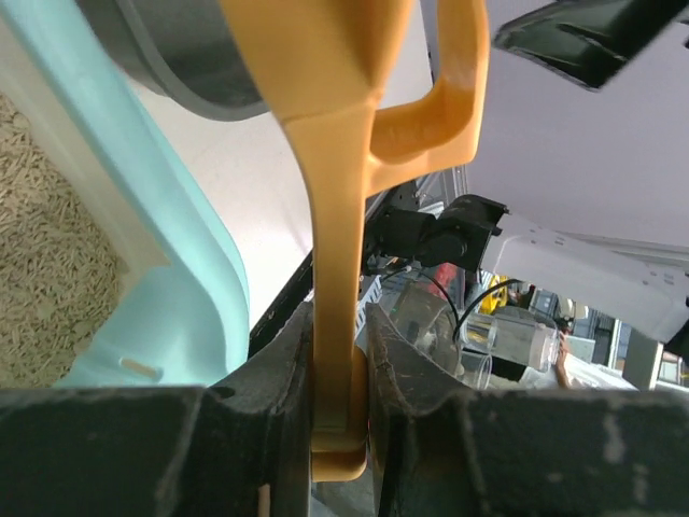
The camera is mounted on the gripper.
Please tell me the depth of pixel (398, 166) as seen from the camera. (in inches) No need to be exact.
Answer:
Estimated at 4 inches.
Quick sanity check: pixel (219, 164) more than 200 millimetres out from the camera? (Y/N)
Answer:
Y
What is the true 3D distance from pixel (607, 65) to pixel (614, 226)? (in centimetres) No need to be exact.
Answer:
roughly 59 centimetres
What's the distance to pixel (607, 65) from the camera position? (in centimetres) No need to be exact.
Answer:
Pixel (607, 65) sits about 25 centimetres away.
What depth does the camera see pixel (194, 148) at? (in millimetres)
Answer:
303 millimetres.
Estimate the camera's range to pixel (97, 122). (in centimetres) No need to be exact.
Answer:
About 13 centimetres from the camera.
